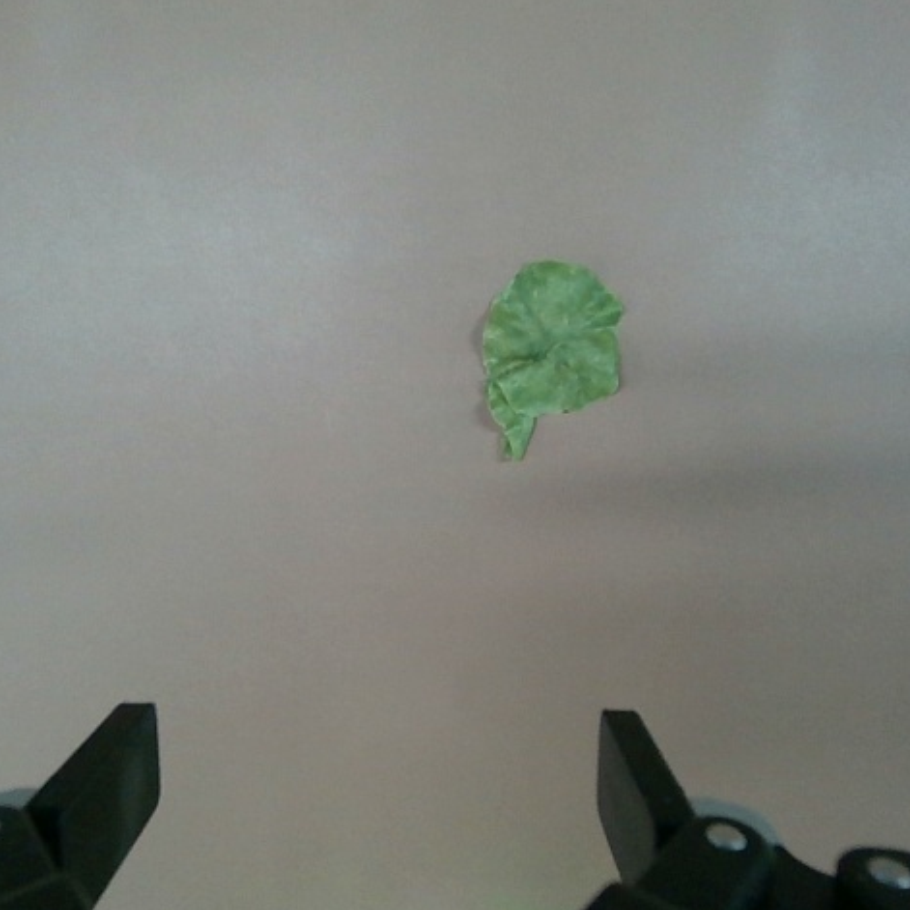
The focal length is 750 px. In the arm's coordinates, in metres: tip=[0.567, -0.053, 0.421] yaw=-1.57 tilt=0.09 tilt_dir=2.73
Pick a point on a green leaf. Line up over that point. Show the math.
Green leaf: pixel (547, 341)
Going straight down, the gripper lands at: (434, 450)
Error right in the image ~ 0.085 m
Error up in the image ~ 0.081 m
Image right, in the arm's axes = (cos(yaw), sin(yaw)) = (cos(-1.57), sin(-1.57)) = (0.001, -1.000)
Image up, in the arm's axes = (-sin(yaw), cos(yaw)) = (1.000, 0.001)
Move = error right * image right + error up * image up = 0.085 * (0.001, -1.000) + 0.081 * (1.000, 0.001) = (0.081, -0.085) m
Goal = tip + move = (0.567, -0.053) + (0.081, -0.085) = (0.648, -0.138) m
Distance to move = sqrt(0.081**2 + (-0.085)**2) = 0.117 m
Lined up already (within 0.02 m)? 0.117 >= 0.02, so no
